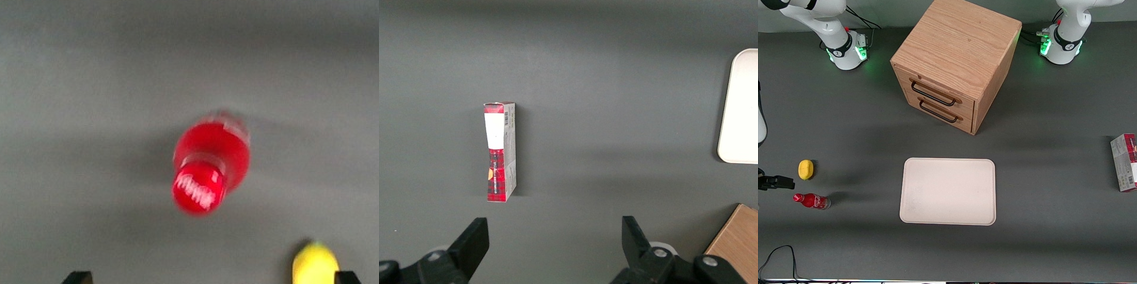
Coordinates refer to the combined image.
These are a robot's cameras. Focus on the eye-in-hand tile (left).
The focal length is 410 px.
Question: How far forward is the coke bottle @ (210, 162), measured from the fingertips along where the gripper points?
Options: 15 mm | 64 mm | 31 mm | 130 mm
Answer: 64 mm

